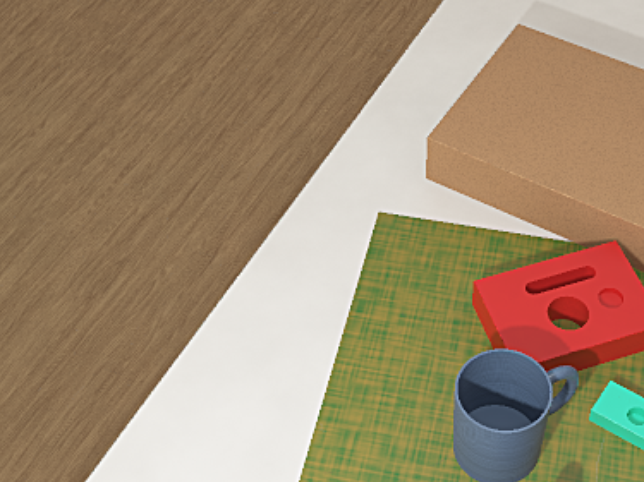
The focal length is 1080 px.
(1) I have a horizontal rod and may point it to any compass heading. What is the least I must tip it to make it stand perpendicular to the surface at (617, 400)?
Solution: 90 deg
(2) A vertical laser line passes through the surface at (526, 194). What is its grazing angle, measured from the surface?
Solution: 0 deg
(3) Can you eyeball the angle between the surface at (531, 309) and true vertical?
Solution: 90 deg
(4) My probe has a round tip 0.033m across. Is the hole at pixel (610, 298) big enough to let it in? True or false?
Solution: false
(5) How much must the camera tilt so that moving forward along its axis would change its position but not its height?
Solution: 51 deg
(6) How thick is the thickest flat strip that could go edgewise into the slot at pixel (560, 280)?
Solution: 0.013m
